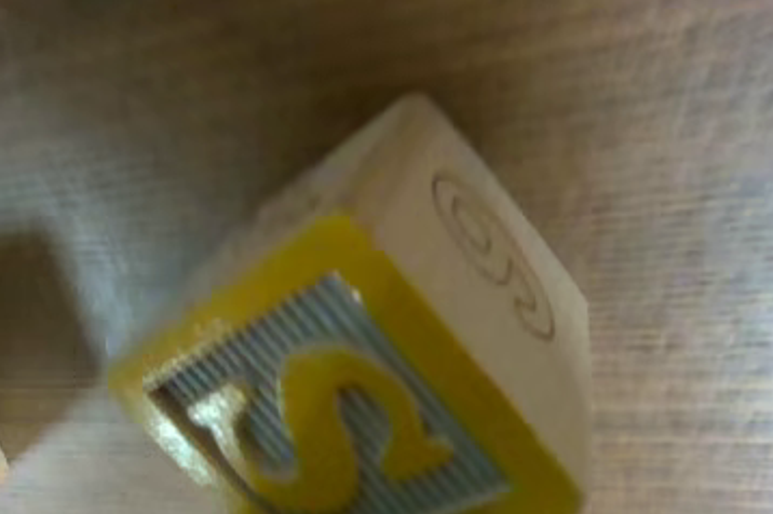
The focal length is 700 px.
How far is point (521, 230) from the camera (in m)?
0.071
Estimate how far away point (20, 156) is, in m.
0.094
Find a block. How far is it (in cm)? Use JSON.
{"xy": [355, 376], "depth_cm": 5.3}
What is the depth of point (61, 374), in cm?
11.1
